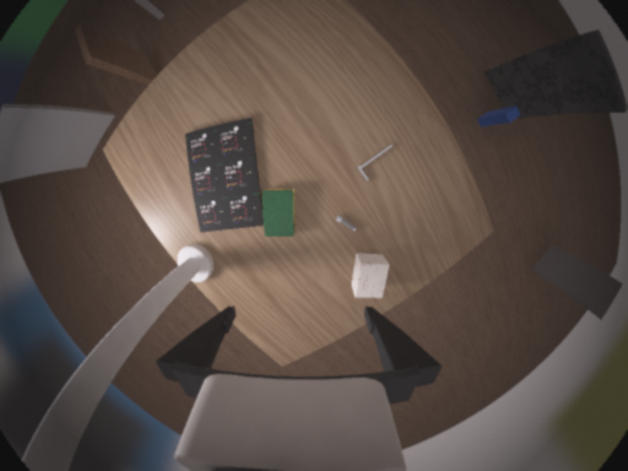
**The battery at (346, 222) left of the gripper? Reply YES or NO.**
NO.

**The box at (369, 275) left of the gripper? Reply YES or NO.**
NO.

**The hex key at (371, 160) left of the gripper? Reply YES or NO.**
NO.

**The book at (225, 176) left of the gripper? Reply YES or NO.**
YES.

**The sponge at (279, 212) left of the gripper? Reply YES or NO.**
YES.

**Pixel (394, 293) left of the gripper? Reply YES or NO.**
NO.

